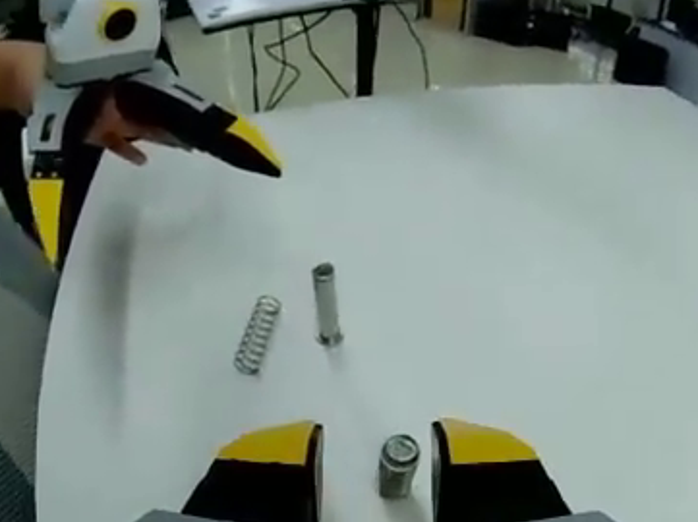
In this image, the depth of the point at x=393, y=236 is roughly 32.6 cm.
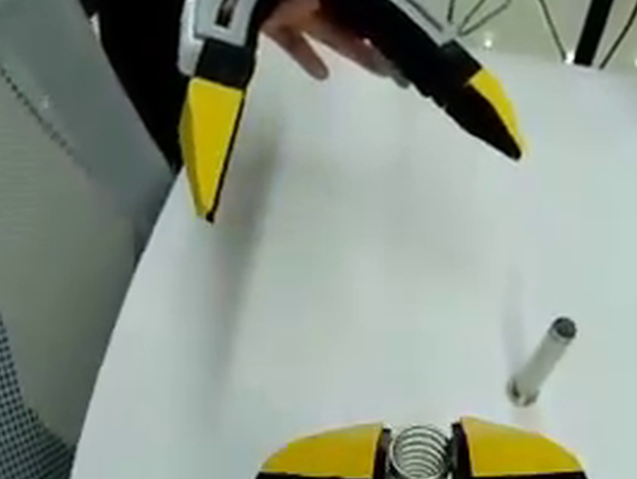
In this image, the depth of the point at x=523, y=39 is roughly 218.6 cm.
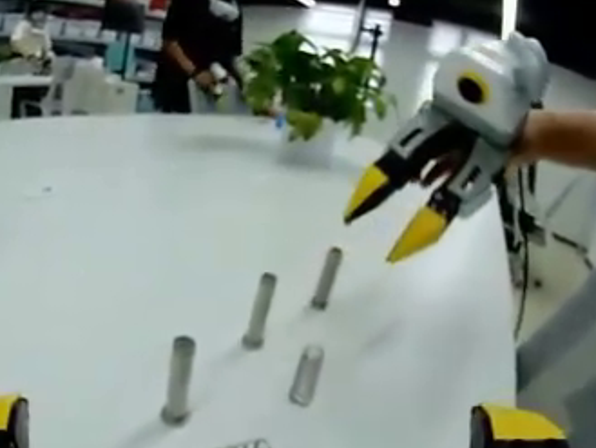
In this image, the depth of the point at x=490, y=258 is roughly 61.1 cm.
